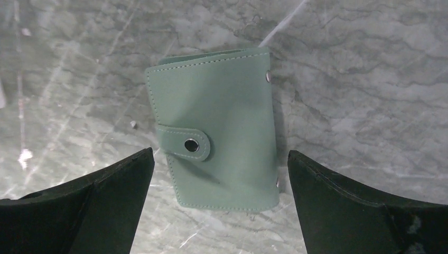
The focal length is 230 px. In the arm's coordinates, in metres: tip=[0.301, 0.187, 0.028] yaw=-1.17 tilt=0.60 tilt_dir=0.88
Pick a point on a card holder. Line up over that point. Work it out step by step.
Card holder: at (210, 90)
Where the gripper would land: (219, 154)
Gap right in the image: about -0.005 m
Gap up in the image: about 0.041 m
Image right, in the arm's axes = (cos(yaw), sin(yaw)) = (cos(-1.17), sin(-1.17)) = (0.390, -0.921)
Image up, in the arm's axes = (-sin(yaw), cos(yaw)) = (0.921, 0.390)
Move = gap right * image right + gap up * image up = -0.005 * (0.390, -0.921) + 0.041 * (0.921, 0.390) = (0.036, 0.021) m
Target = tip + move = (0.301, 0.187) + (0.036, 0.021) = (0.337, 0.208) m
Distance to move = sqrt(0.036^2 + 0.021^2) = 0.042 m
Lined up to begin with (within 0.02 m)? 0.042 >= 0.02, so no
